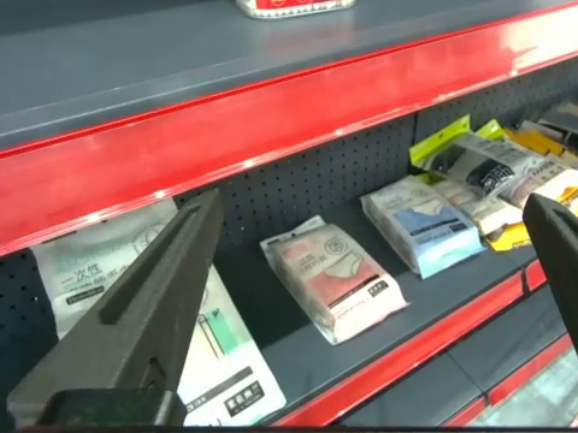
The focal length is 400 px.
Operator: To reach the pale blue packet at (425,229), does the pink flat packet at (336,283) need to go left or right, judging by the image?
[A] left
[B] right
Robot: [B] right
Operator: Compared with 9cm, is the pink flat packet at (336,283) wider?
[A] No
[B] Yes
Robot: [B] Yes
